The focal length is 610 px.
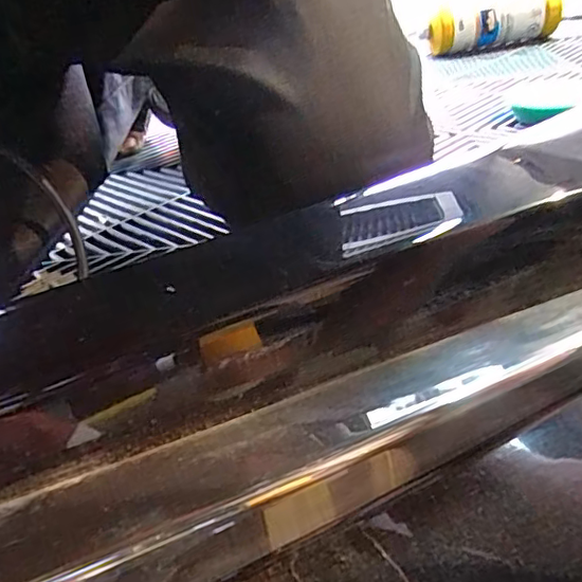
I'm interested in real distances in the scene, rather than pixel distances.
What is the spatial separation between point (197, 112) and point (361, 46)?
10.7 cm

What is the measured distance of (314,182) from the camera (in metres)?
0.34

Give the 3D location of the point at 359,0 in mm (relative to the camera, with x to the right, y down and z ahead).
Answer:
(43, -182, 376)

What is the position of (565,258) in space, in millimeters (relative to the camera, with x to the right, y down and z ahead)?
(96, -11, 209)

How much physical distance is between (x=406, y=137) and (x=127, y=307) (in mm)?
204

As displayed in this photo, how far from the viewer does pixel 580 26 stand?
966mm

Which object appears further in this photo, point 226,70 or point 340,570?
point 226,70

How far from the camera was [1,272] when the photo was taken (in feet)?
1.24

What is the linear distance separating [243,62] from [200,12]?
0.149ft

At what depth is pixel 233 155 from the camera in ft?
1.22

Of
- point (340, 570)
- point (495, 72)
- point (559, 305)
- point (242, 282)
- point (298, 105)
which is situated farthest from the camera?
point (495, 72)

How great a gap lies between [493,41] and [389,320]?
0.79m

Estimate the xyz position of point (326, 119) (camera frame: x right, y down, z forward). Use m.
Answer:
(0.020, -0.096, 0.339)

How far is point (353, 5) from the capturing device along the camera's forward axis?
372 mm

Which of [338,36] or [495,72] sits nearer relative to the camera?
[338,36]

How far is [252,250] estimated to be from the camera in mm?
375

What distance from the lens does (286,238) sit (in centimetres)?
36.1

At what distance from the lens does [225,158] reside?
373 mm

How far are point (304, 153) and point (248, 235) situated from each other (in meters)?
0.06

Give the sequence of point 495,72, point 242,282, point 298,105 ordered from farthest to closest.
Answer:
point 495,72
point 242,282
point 298,105

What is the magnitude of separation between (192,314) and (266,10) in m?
0.19

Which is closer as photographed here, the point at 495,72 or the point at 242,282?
the point at 242,282

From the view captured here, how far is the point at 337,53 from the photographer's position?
13.86 inches
